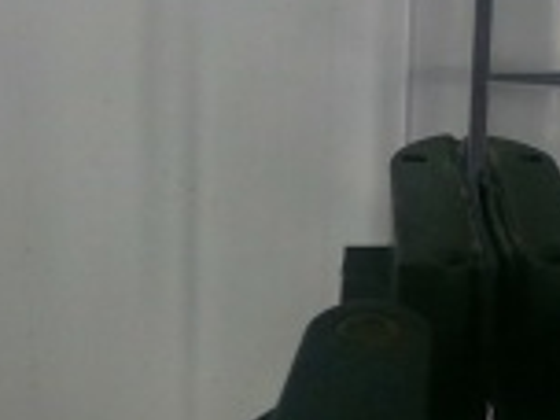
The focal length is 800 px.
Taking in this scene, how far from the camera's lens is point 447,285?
7.8cm

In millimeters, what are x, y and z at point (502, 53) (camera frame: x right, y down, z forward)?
(54, -38, 188)

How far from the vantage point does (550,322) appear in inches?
2.97

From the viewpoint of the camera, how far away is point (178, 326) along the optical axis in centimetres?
18.9

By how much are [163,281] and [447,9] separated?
91 millimetres

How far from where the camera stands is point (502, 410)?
81mm

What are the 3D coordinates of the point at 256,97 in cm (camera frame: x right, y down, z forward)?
(-0.5, -2.6, 18.3)

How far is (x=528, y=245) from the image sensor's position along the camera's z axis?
0.08m

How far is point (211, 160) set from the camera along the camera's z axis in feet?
0.60

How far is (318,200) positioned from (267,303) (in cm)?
2.7

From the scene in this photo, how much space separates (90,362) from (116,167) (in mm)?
44

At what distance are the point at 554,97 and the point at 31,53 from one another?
0.398 ft

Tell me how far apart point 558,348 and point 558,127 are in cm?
13.0

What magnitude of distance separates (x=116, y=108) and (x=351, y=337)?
0.12 meters

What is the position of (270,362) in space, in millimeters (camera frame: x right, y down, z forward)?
(-1, 36, 194)

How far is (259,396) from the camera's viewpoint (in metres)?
0.20

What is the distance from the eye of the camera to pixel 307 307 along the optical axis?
0.19 meters

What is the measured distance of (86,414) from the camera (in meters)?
0.19
